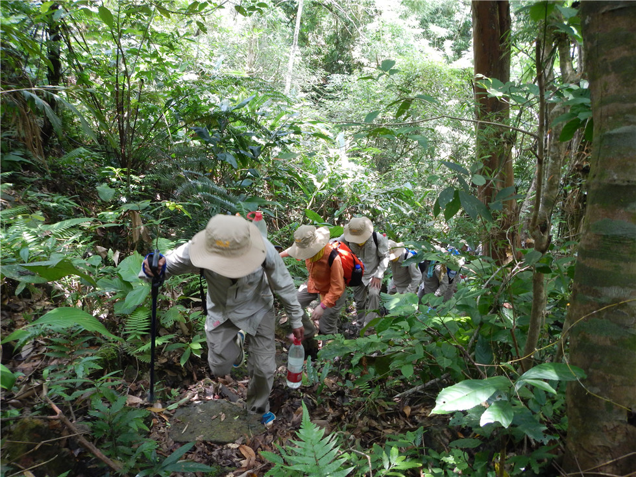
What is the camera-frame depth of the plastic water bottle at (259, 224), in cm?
461.7
